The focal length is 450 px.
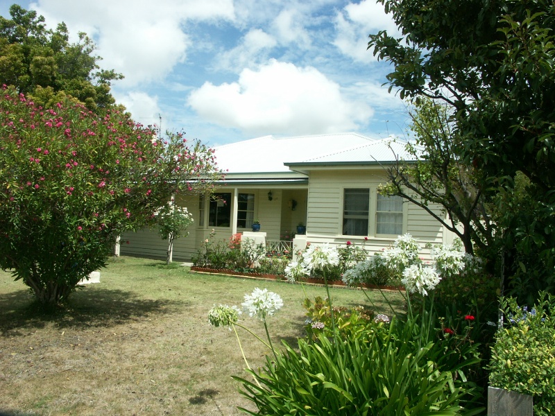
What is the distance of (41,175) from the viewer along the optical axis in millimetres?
6398

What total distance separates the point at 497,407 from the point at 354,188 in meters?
11.9

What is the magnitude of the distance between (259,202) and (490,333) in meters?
15.3

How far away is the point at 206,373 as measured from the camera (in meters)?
5.30

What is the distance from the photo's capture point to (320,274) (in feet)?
37.3

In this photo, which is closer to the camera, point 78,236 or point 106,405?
point 106,405

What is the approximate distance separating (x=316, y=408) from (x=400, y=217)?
11.6m

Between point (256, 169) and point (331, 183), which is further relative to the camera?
point (256, 169)

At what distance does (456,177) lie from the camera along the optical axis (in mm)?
7426

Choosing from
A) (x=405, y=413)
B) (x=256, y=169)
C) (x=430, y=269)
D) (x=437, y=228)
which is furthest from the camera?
(x=256, y=169)

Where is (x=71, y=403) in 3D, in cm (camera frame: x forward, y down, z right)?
(440, 190, -201)

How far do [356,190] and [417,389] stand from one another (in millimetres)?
11800

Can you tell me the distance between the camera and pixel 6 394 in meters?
4.55

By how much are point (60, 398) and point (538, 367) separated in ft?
13.9

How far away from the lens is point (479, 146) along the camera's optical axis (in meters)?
4.31

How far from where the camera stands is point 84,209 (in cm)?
674

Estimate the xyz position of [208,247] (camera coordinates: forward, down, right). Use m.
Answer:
(15.43, 1.36, -2.35)

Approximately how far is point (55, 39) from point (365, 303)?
68.0ft

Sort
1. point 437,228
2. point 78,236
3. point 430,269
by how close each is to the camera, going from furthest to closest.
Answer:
1. point 437,228
2. point 78,236
3. point 430,269

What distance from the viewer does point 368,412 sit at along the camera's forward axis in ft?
9.98

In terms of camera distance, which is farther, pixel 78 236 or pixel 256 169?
pixel 256 169

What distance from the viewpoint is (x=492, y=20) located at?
4414 millimetres

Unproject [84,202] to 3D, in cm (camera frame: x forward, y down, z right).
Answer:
(655, -9, -278)
